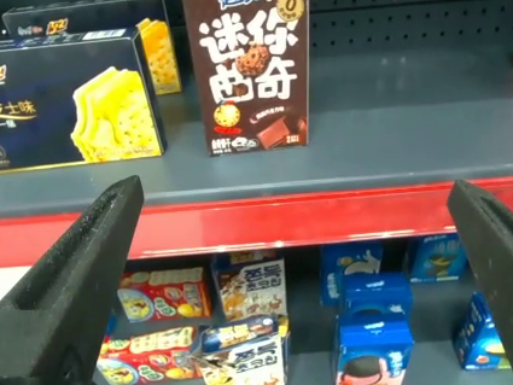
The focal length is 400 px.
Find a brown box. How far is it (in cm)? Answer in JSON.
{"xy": [246, 27], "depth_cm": 27.5}
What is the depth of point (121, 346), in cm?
54.4
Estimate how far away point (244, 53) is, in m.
0.287
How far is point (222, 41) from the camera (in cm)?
27.9
